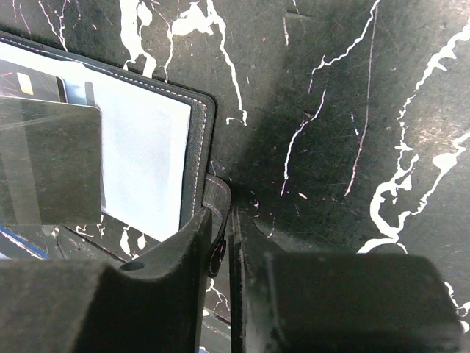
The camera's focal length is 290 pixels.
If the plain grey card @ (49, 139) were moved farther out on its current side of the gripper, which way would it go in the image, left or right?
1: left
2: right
1: left
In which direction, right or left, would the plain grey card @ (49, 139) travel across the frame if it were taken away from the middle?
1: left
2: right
1: left
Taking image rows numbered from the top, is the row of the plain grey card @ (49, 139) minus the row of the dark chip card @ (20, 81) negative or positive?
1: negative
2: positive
2: positive
